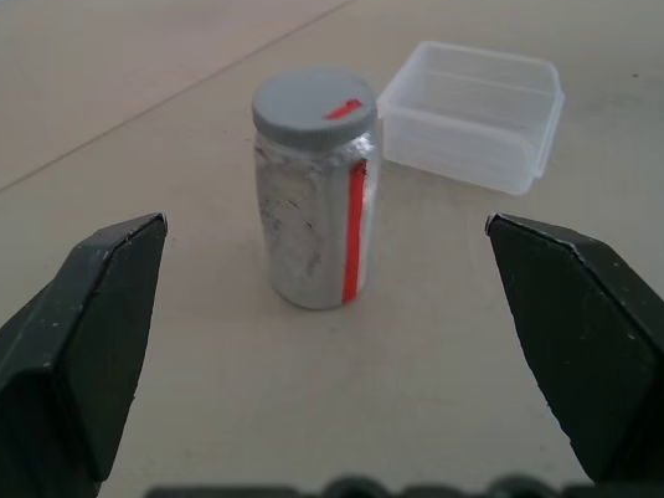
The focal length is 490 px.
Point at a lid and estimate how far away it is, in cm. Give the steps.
Pixel: (313, 107)
Endpoints: (252, 109), (375, 109)
Span in the image = 375 - 252 = 123 px
Physical span ≈ 4.9 cm
Depth = focal length * physical span / span in the image = 490 * 4.9 / 123 = 19.5 cm
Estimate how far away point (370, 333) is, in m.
0.234
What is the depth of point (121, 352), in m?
0.074
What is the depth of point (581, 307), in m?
0.073
